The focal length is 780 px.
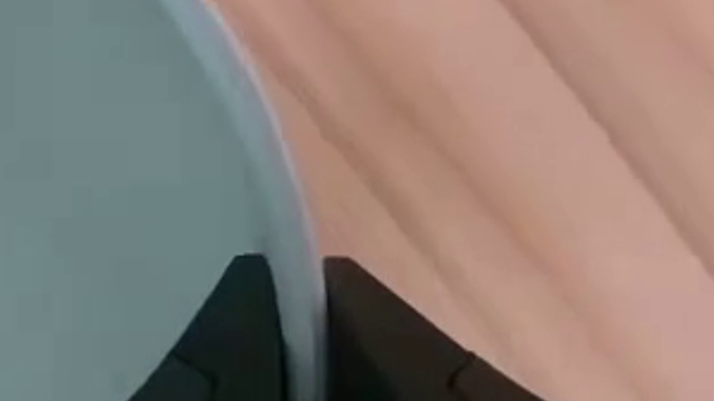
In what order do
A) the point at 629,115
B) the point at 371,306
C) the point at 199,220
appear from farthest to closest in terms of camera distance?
the point at 629,115
the point at 199,220
the point at 371,306

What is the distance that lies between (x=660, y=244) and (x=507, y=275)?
0.130 ft

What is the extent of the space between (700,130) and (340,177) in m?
0.094

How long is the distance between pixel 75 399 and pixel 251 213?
0.161 feet

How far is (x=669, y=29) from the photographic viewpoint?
212 millimetres

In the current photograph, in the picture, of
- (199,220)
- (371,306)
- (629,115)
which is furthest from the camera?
(629,115)

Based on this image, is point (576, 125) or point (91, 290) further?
point (576, 125)

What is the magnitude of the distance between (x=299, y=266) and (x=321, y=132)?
0.400 ft

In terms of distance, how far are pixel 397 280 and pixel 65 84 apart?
0.128m

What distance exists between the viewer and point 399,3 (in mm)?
213

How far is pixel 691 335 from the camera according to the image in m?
0.219

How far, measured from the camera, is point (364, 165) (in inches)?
8.56

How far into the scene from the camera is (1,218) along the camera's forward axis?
4.83 inches

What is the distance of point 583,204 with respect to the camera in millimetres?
217

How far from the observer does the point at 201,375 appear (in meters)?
0.070

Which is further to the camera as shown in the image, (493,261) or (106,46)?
(493,261)

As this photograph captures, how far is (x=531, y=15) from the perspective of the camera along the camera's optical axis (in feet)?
0.698

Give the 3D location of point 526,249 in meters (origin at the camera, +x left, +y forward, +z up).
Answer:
(-0.044, 0.218, -0.013)

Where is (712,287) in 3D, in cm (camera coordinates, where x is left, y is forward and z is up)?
(-9.1, 21.8, -2.2)

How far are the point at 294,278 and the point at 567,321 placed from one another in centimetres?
14.0

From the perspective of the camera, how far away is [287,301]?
0.092 m

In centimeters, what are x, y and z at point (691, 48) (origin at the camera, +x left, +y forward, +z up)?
(-8.5, 21.3, 4.0)

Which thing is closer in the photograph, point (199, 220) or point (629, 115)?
point (199, 220)
